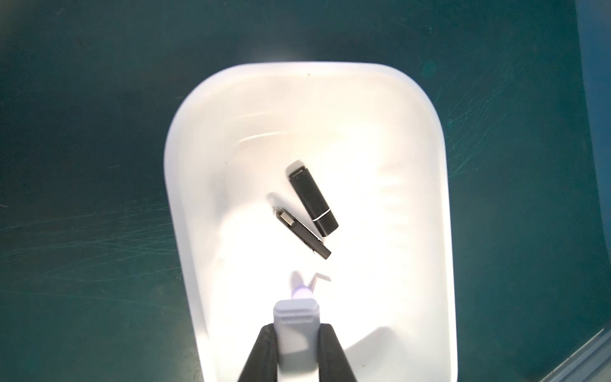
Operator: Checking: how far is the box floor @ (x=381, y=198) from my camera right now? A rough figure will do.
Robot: 8 in
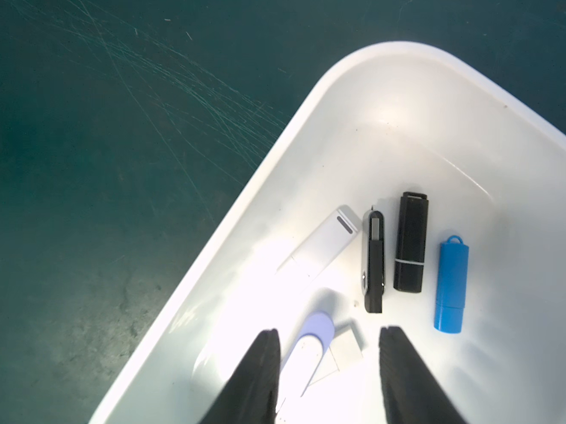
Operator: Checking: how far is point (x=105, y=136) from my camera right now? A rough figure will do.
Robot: 8 in
